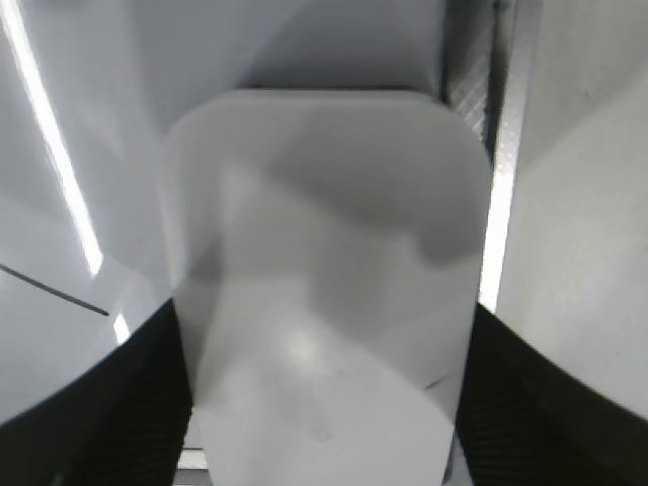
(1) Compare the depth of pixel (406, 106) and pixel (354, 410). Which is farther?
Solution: pixel (354, 410)
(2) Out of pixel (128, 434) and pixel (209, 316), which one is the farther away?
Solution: pixel (209, 316)
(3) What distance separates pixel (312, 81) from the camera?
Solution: about 106 millimeters
